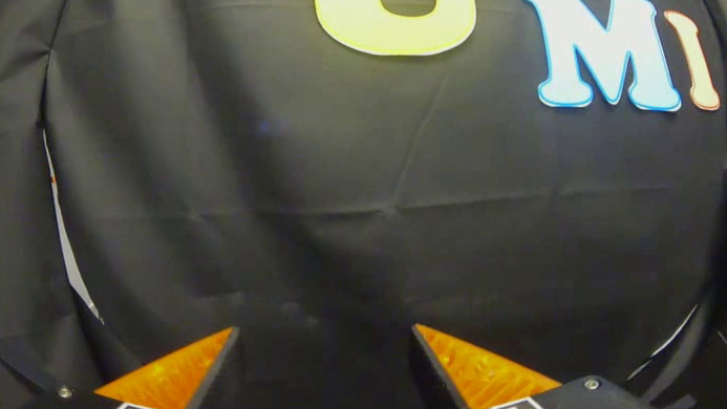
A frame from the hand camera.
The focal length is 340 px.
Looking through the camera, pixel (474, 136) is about 0.542 m away.
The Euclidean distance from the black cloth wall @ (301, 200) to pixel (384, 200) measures 0.132 m.
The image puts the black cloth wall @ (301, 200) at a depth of 0.534 m.
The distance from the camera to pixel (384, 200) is 0.550 m.
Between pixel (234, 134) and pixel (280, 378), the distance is 0.537 m.
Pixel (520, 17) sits 0.496 m from the camera.
